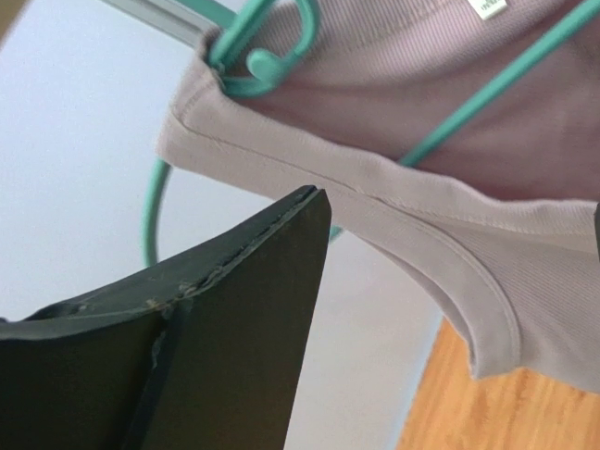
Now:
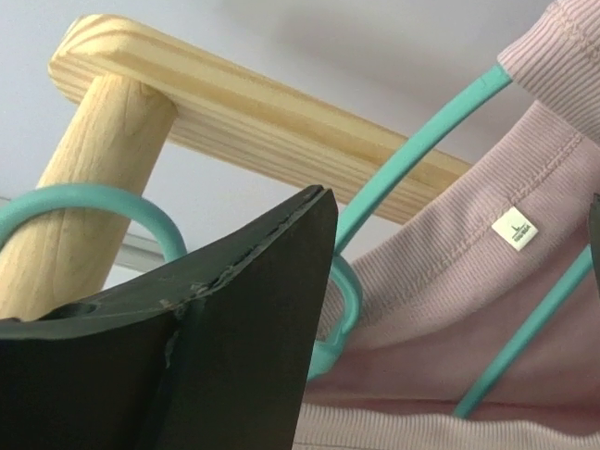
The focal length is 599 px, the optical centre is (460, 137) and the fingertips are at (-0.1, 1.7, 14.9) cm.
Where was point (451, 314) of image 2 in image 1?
[406, 68]
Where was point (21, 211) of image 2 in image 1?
out of view
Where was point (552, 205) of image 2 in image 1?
out of view
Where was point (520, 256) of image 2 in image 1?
[484, 25]
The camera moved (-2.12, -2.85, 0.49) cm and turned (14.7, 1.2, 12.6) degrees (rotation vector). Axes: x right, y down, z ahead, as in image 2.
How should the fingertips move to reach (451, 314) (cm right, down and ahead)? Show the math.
Match in image 1: (406, 68)
Lens distortion: small
Without the rotation = (406, 68) rotated by (-14.7, -1.2, -12.6) degrees = (396, 236)
Parallax in y = 236 - 314 = -78 px
Pixels from centre = 236 - 137 = 99 px
Depth = (focal length · move down - pixels from centre · move ahead) / parallax = (599 · (-2.85) - 99 · 0.49) / (-78) = (-1707.15 - 48.51) / (-78) = -1755.66 / (-78) = 22.5 cm
Right of the camera = (x - centre x) · depth / focal length = (451 - 460) · 22.5 / 599 = -0.3 cm
Down from the camera = (y - centre y) · depth / focal length = (314 - 137) · 22.5 / 599 = 6.6 cm
From the fingertips = (right, down, depth) - fingertips = (-0.3, 6.6, 22.5) - (-0.1, 1.7, 14.9) = (-0.2, 4.9, 7.6) cm
Between the fingers? no
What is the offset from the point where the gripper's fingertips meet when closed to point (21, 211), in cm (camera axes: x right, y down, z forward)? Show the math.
Match in image 1: out of view, so can't triangulate
Depth by eye ≈ 16.0 cm
Right of the camera ≈ -11.9 cm
Down from the camera ≈ 2.0 cm
From the fingertips = (right, down, depth) - fingertips = (-11.9, 2.0, 16.0) - (-0.1, 1.7, 14.9) = (-11.8, 0.3, 1.1) cm
Between the fingers? no
